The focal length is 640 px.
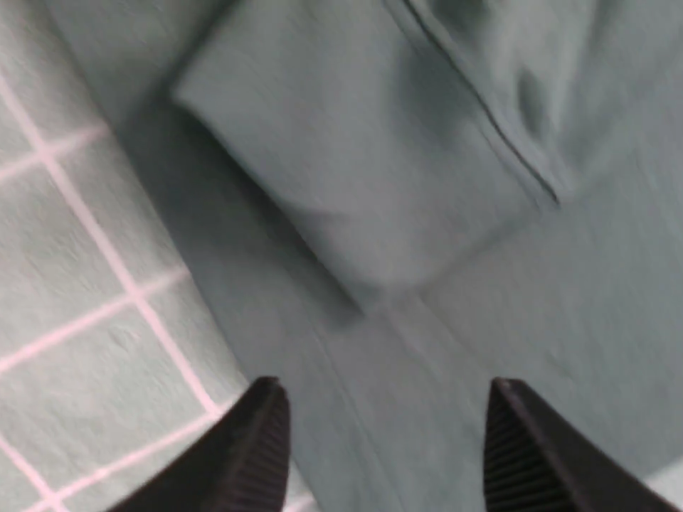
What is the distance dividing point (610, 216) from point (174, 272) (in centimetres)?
12.3

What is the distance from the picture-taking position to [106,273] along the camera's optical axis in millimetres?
161

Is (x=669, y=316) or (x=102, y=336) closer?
(x=102, y=336)

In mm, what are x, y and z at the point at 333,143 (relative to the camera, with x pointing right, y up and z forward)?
(-2, 29, 164)

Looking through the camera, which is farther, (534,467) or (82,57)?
(82,57)

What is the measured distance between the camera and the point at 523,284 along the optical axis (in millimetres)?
184

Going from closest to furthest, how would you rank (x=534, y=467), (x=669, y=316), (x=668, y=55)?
(x=534, y=467) → (x=668, y=55) → (x=669, y=316)

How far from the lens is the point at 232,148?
16.0cm

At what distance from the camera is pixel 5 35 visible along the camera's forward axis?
0.146 meters

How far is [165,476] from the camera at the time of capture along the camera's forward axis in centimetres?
8.4

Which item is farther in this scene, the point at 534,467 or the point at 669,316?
the point at 669,316

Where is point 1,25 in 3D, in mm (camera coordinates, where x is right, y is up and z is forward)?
(-74, 50, 145)

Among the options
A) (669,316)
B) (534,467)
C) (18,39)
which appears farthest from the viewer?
(669,316)

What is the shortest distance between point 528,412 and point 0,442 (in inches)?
5.28

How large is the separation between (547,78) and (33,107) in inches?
4.99

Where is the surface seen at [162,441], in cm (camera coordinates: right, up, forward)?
(-4.7, -4.9, 17.3)

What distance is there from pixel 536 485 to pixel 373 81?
10.8 centimetres

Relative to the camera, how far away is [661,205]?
0.610ft

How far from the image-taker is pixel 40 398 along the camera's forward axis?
165mm

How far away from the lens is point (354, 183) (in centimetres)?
16.7

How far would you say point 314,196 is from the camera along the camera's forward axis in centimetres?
16.6

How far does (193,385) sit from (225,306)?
0.076 feet

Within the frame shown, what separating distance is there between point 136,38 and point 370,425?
118 mm
